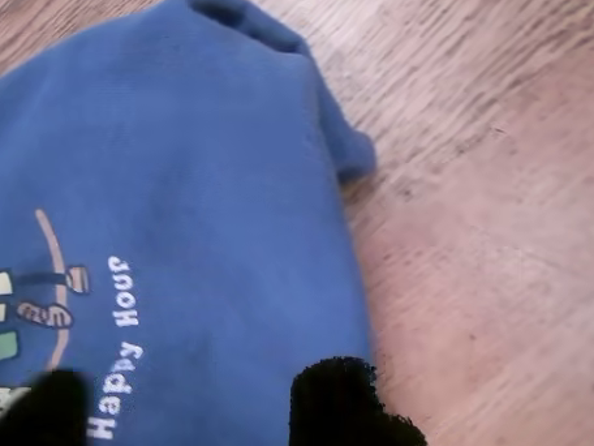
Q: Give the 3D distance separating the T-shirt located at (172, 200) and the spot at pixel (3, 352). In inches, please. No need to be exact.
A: About 4 inches
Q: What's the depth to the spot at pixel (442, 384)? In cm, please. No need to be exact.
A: About 19 centimeters
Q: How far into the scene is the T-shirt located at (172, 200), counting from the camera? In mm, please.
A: About 172 millimeters
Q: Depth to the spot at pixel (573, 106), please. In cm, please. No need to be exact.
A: About 18 centimeters
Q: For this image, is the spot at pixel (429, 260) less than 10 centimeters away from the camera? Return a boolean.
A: False
